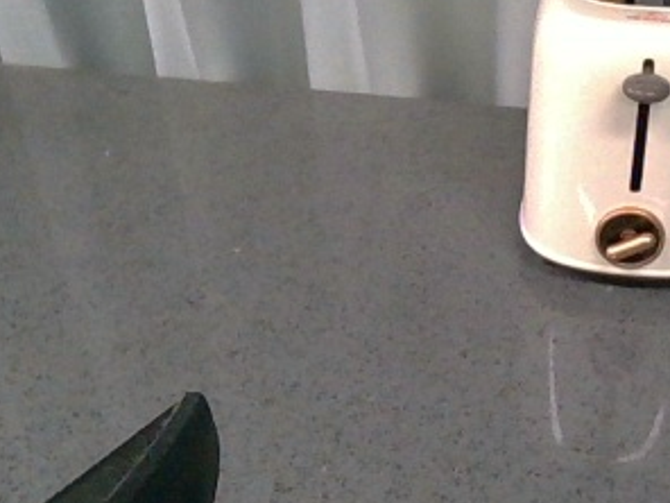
Which is farther away in this picture, the spot at (234, 273) or the spot at (512, 73)? Tell me briefly.
Answer:
The spot at (512, 73) sits farther back.
Compute the depth of the spot at (82, 60) in camera coordinates. Tell me briefly.
Answer:
I'd estimate 89.8 cm.
From the viewpoint of this shot, is the spot at (286, 5) under 110 cm away?
Answer:
Yes
